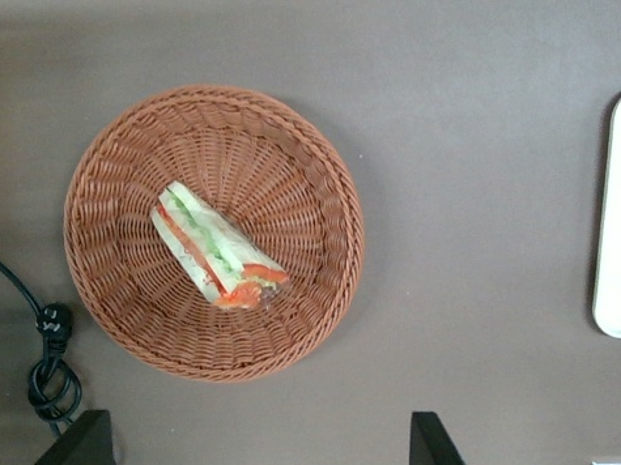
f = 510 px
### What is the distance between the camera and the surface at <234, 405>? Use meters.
about 0.581 m

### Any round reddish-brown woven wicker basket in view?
yes

